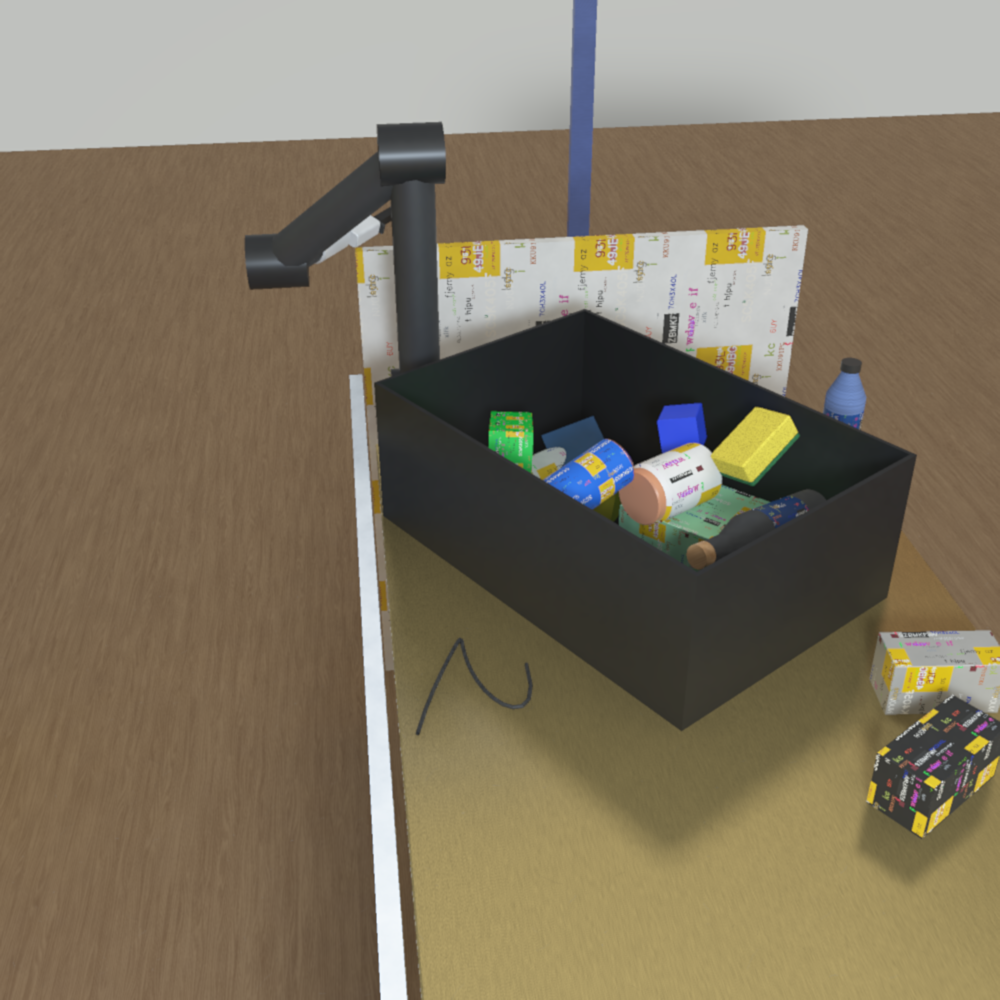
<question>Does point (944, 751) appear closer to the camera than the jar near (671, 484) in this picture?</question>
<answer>Yes</answer>
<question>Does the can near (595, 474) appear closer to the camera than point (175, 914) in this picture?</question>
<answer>Yes</answer>
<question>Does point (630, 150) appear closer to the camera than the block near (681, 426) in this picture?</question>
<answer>No</answer>
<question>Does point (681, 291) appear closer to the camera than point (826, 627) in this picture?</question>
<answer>No</answer>
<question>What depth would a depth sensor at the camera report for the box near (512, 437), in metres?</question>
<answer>1.63</answer>
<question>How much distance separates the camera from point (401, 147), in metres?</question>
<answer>1.58</answer>
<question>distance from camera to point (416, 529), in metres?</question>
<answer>1.71</answer>
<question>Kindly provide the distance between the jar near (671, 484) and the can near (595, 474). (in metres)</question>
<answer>0.11</answer>
